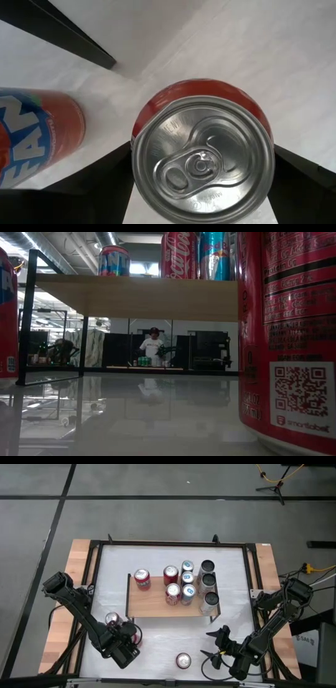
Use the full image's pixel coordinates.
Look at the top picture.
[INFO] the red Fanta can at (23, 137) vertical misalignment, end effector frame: 0.2 in up
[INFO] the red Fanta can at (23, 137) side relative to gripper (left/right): Left
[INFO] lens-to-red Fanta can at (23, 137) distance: 4.3 in
